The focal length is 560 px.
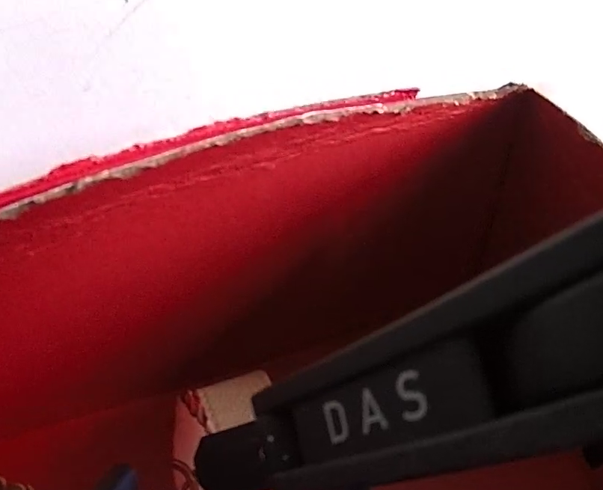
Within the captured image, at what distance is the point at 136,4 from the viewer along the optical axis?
0.830 feet

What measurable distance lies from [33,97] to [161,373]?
0.16 meters

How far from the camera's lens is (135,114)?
11.37 inches

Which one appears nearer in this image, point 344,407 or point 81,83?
point 344,407

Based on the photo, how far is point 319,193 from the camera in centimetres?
21.4

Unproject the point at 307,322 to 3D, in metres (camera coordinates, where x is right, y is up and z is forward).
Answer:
(0.003, -0.036, 0.260)

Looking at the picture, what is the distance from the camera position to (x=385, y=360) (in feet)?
0.24

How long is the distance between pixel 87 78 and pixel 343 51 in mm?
142

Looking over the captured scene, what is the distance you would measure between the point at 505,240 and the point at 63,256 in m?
0.19

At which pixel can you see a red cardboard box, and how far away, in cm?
(138, 292), 21.0 cm

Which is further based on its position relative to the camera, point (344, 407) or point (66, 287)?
point (66, 287)

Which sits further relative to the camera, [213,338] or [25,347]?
[213,338]

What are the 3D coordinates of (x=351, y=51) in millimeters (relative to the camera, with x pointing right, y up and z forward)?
(31, 113, 313)

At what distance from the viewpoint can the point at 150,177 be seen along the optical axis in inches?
7.11

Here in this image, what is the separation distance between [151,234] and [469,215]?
143 millimetres

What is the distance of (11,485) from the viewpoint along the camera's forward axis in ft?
0.68

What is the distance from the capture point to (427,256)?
26.1 centimetres

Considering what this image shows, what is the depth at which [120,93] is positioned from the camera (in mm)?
278
